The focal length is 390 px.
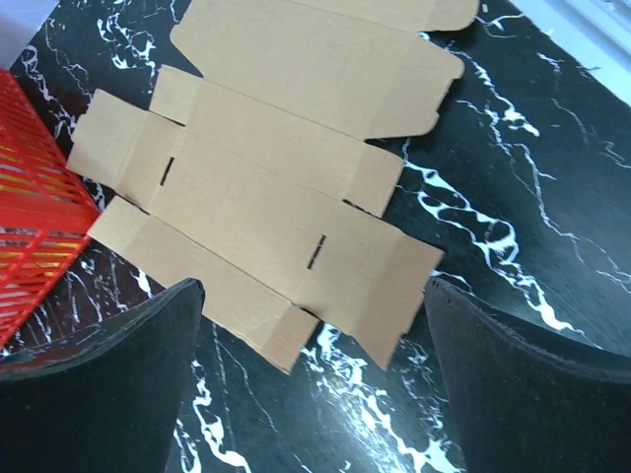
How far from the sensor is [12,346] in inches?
17.34

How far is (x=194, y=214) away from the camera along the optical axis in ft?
1.169

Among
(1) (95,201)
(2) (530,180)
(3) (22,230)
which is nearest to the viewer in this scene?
(2) (530,180)

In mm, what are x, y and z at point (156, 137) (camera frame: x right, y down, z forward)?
(-161, -102, 379)

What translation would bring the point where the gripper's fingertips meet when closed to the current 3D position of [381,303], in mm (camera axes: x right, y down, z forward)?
(46, 25, 126)

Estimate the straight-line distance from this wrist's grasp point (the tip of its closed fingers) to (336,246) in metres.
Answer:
0.156

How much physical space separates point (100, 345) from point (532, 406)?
0.091 metres

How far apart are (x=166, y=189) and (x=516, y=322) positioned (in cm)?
34.4

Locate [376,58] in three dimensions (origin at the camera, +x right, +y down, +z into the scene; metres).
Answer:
(0.044, -0.143, 0.300)

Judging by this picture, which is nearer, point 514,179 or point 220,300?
point 514,179

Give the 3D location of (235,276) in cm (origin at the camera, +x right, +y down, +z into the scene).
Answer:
(-7.2, 3.1, 33.2)

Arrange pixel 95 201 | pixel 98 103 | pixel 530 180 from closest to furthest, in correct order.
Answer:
pixel 530 180, pixel 98 103, pixel 95 201

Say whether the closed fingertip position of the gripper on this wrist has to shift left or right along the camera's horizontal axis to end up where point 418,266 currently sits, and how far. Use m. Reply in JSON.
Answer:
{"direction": "right", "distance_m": 0.070}

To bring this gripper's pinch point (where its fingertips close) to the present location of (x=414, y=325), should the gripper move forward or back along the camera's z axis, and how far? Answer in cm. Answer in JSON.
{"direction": "forward", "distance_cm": 13.2}

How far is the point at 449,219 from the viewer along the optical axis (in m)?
0.276

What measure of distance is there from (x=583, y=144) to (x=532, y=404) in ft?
0.776

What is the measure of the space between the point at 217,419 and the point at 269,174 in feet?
0.714

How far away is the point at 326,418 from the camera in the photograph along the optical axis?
0.984 feet

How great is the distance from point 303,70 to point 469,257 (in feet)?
0.665

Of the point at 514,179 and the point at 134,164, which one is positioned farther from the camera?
the point at 134,164

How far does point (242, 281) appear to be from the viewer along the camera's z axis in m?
0.329

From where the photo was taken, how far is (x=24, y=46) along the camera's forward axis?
46.6 cm

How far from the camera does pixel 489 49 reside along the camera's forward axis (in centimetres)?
27.3

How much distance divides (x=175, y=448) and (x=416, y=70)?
38.1cm

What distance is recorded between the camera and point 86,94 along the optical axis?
0.422 meters

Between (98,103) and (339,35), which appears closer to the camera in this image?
(339,35)

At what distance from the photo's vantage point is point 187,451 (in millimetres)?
345
